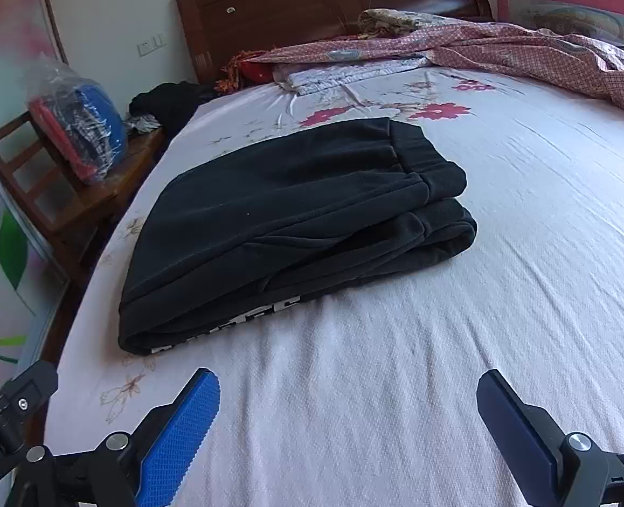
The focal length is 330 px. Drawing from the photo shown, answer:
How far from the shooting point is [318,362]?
0.21 m

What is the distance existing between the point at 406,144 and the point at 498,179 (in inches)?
4.81

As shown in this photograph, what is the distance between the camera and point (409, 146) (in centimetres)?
28.4

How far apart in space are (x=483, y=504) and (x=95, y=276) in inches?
18.96

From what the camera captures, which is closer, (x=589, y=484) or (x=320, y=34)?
(x=589, y=484)

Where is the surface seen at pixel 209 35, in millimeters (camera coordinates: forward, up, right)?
(1424, 1149, -564)

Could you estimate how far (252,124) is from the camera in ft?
2.36

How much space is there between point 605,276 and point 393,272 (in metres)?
0.18

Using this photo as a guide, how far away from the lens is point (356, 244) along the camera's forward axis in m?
0.22

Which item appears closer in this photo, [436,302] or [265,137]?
[436,302]

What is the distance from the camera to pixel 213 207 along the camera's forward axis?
29.4cm

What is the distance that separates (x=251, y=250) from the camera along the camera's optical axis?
0.22 meters

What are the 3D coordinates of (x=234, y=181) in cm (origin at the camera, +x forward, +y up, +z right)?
(32.4, 7.2, -7.8)

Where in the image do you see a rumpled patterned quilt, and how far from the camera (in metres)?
(565, 57), 0.529 metres

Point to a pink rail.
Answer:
(619, 9)

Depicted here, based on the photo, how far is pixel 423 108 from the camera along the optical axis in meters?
0.55

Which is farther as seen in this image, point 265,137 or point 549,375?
point 265,137

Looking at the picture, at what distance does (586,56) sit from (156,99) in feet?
5.44

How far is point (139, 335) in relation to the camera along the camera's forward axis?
9.61 inches
